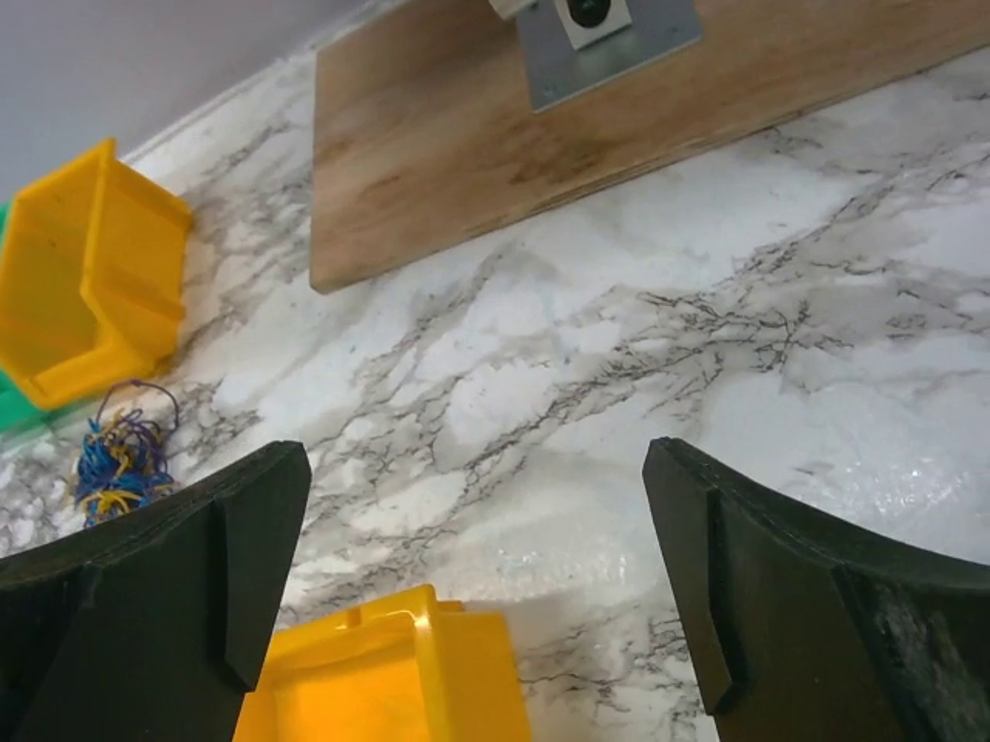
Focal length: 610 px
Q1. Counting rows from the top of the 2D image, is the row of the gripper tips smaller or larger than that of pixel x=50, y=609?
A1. smaller

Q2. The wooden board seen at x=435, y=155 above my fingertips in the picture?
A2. yes

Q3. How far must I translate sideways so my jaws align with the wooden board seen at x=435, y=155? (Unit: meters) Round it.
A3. 0.03 m to the left

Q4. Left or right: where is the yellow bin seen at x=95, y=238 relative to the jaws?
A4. left

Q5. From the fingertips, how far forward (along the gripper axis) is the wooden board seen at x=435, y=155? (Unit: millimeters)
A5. 277 mm

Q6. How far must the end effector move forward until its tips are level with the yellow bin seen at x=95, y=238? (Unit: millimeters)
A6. 265 mm

